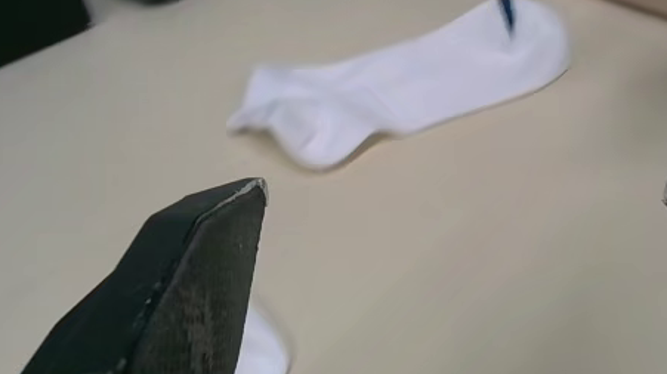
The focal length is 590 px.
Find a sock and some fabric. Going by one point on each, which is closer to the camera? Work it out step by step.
Sock: at (506, 48), depth ≈ 39.4 cm
Fabric: at (262, 358), depth ≈ 23.3 cm
Depths: 23.3 < 39.4
Answer: fabric
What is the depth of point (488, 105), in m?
0.356
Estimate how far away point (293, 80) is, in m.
0.374
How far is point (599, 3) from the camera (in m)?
0.453
